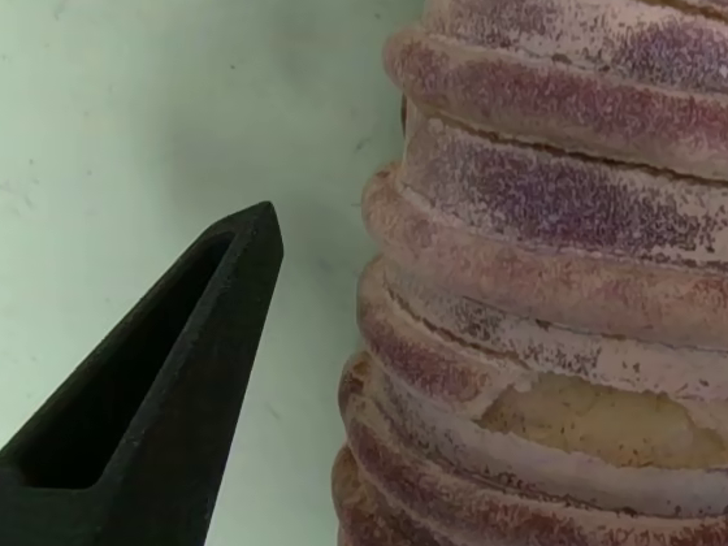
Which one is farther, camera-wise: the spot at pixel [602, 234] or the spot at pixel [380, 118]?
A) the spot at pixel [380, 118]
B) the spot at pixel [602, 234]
A
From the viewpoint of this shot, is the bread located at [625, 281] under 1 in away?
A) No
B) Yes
A
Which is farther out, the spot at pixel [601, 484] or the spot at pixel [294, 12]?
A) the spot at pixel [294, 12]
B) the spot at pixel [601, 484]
A
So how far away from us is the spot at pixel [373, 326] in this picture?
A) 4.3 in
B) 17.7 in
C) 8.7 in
A
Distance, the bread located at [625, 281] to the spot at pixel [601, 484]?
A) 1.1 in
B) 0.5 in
A
